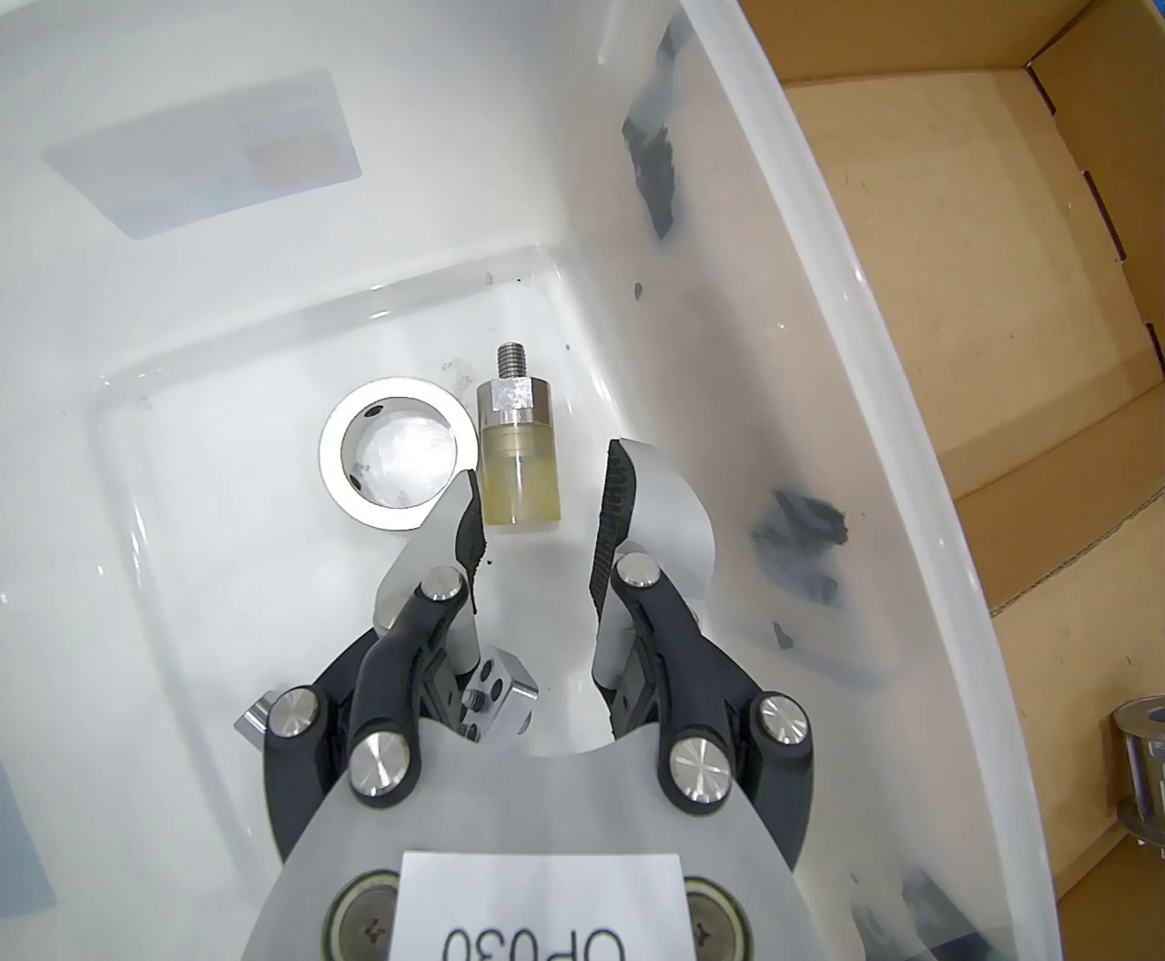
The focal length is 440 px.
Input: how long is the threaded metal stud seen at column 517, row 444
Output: around 5.8cm
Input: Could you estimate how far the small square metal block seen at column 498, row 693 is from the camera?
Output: around 12.9cm
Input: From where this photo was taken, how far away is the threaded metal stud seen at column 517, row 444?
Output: around 13.4cm
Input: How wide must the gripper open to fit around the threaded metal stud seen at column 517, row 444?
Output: around 2.3cm
